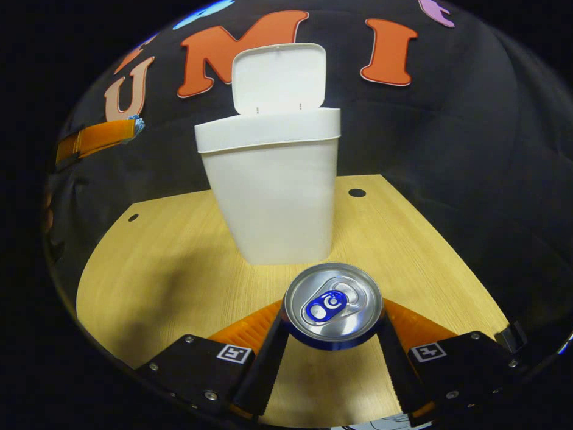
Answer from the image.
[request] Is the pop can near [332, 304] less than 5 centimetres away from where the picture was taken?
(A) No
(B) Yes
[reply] (A)
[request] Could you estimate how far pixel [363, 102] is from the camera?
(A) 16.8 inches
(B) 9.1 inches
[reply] (A)
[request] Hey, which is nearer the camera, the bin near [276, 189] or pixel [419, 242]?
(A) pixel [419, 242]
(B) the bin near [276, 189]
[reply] (B)
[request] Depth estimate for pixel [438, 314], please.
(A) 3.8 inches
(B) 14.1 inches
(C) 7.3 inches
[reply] (C)
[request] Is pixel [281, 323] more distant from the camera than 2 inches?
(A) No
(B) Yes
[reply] (B)
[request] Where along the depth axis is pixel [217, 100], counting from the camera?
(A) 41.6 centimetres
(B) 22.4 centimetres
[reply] (A)
